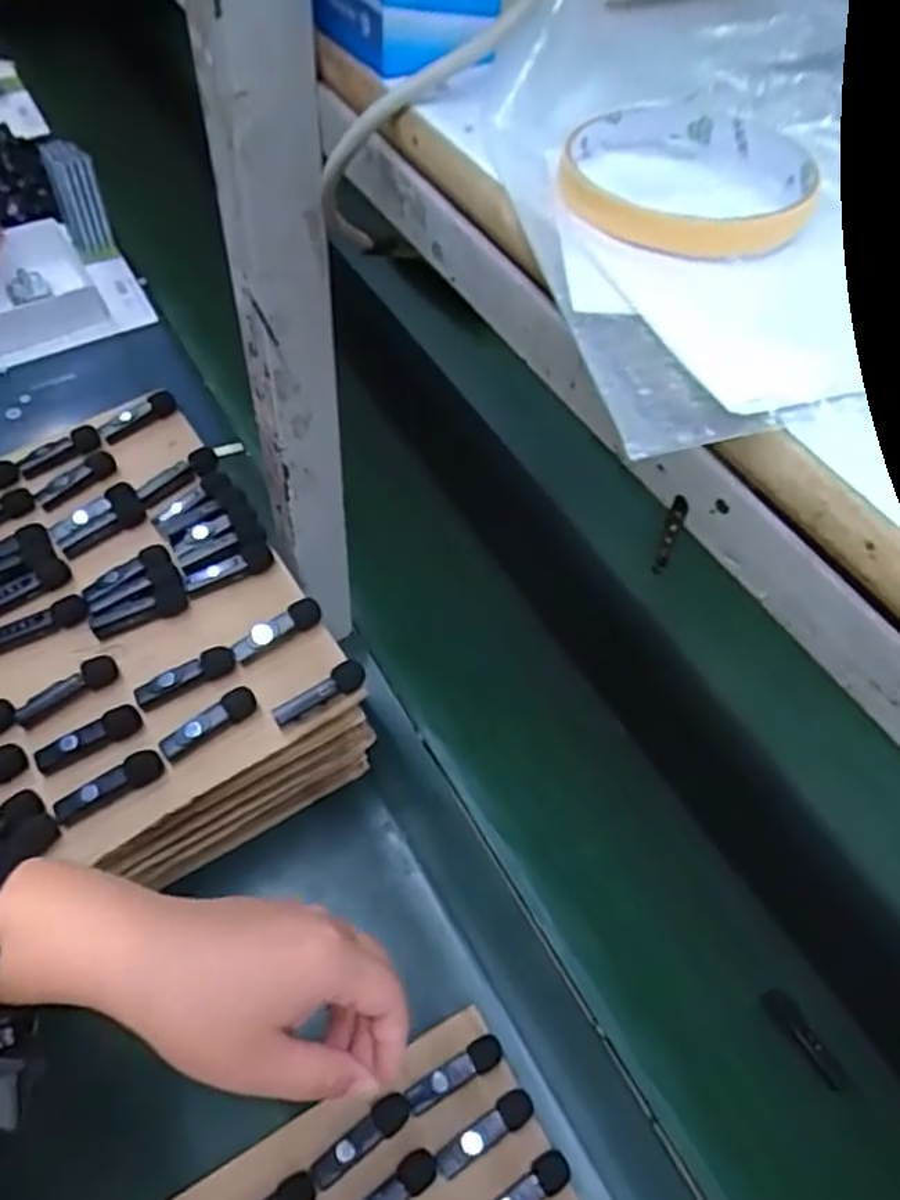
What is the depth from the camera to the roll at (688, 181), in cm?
25.1
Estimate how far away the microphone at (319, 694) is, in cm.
50.3
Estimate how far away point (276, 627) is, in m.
0.519
